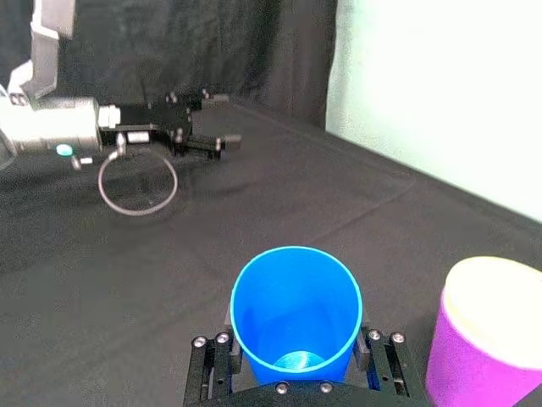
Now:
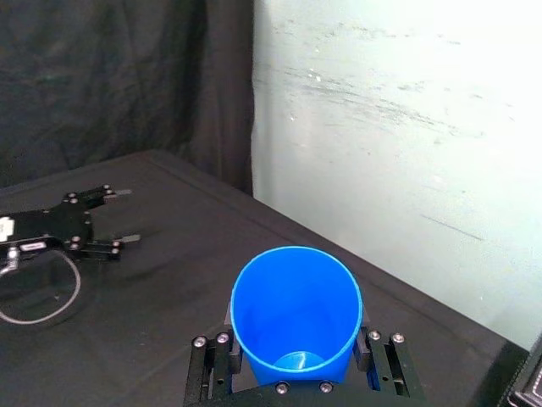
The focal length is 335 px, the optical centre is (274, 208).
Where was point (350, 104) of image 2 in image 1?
[445, 41]
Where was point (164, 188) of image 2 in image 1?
[242, 123]
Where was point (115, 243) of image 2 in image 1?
[218, 140]
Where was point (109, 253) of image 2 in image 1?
[211, 151]
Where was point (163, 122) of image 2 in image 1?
[238, 64]
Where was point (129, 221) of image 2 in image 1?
hidden
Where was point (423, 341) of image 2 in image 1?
out of view
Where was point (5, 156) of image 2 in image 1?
[91, 86]
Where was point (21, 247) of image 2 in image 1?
[128, 135]
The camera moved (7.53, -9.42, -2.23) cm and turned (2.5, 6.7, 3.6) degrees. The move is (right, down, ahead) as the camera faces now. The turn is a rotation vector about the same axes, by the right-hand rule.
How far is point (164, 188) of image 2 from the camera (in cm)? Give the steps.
In image 1: (242, 123)
Lens distortion: small
With the camera's turn undone = (242, 123) rotated by (-2.5, -6.7, -3.6) degrees = (197, 140)
Disparity in y = 140 - 188 = -48 px
Pixels from centre = 140 - 208 = -68 px
Depth = (focal length × move down - pixels from centre × move ahead) / disparity = (335 × (-9.42) - (-68) × (-2.23)) / (-48) = (-3155.7 - 151.64) / (-48) = -3307.34 / (-48) = 68.9 cm
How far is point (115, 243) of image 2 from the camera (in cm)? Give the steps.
In image 1: (218, 140)
Lens distortion: small
With the camera's turn undone = (218, 140) rotated by (-2.5, -6.7, -3.6) degrees = (174, 158)
Disparity in y = 158 - 243 = -85 px
Pixels from centre = 158 - 208 = -50 px
Depth = (focal length × move down - pixels from centre × move ahead) / disparity = (335 × (-9.42) - (-50) × (-2.23)) / (-85) = (-3155.7 - 111.5) / (-85) = -3267.2 / (-85) = 38.4 cm
